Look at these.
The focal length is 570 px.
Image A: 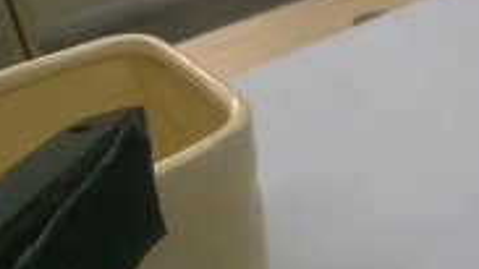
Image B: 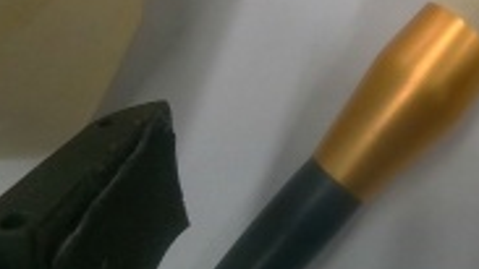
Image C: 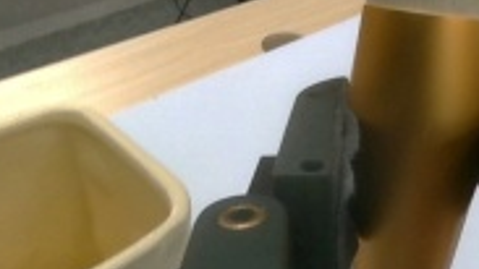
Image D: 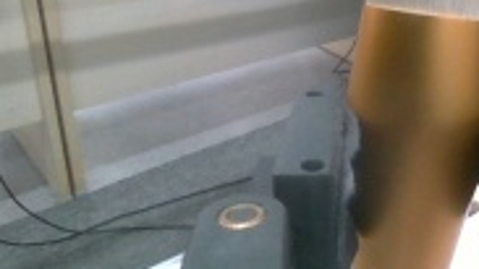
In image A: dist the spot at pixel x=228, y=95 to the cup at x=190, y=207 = 4 cm
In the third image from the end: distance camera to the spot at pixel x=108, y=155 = 8 cm
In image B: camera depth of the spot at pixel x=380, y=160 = 13 cm
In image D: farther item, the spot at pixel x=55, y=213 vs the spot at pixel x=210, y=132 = The spot at pixel x=210, y=132
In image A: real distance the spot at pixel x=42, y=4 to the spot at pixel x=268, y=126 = 121 cm
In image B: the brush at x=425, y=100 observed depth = 12 cm
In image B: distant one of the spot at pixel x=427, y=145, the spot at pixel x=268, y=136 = The spot at pixel x=268, y=136
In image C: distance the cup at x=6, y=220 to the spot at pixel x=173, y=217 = 8 cm
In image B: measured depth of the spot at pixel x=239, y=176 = 15 cm
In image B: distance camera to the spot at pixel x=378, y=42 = 15 cm
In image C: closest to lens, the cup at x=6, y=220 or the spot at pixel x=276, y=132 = The cup at x=6, y=220
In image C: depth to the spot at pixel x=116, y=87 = 45 cm
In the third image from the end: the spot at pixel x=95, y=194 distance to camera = 8 cm
